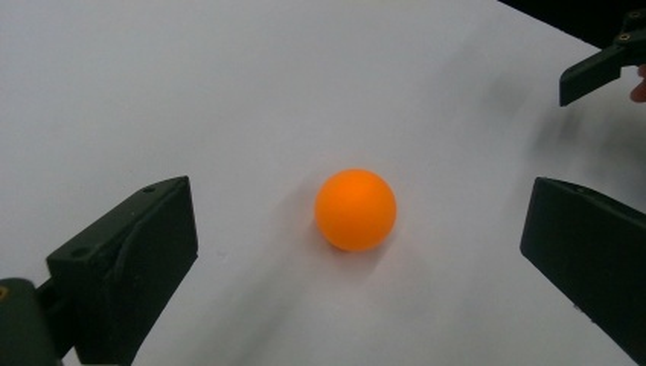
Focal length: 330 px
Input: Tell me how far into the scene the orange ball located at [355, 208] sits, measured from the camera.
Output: 148 mm or so.
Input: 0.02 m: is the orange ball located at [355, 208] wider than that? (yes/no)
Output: yes
